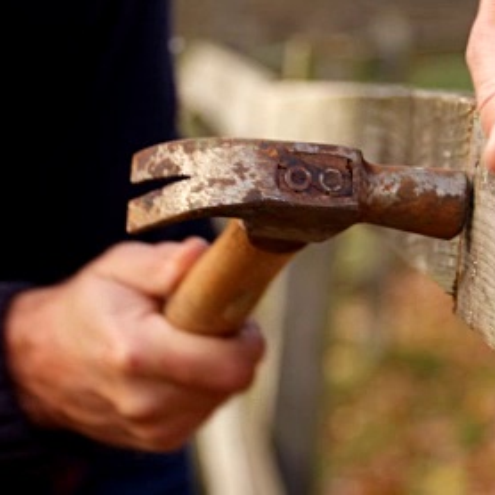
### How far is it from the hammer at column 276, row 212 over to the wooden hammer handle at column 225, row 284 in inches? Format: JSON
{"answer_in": 4.4}

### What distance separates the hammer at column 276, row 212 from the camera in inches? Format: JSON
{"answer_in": 21.1}

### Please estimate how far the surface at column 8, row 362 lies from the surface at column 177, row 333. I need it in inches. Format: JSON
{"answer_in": 3.7}

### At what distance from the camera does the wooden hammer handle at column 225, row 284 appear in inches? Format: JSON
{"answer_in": 25.1}

